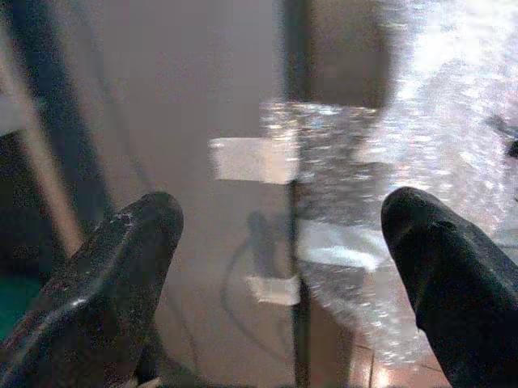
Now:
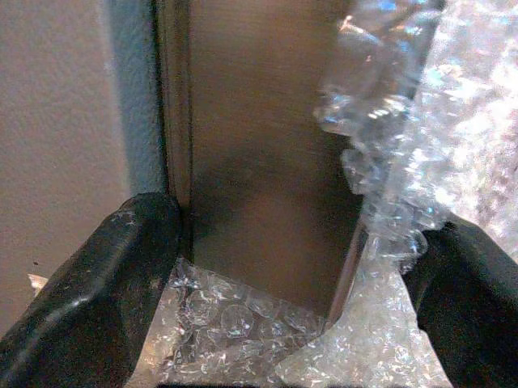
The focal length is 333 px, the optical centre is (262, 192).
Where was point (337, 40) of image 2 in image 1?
out of view
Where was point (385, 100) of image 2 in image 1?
out of view
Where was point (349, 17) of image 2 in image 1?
out of view
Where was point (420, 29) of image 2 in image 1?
out of view
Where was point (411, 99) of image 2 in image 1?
out of view
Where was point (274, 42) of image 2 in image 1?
out of view
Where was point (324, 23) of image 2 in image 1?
out of view
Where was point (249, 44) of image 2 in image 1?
out of view
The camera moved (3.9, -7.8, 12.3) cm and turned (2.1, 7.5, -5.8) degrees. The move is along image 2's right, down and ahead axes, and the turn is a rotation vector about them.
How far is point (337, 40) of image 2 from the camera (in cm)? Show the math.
Match in image 1: out of view, so can't triangulate
Depth ≈ 6.5 cm
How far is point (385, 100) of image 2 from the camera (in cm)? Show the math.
Match in image 1: out of view, so can't triangulate
Depth ≈ 6.5 cm
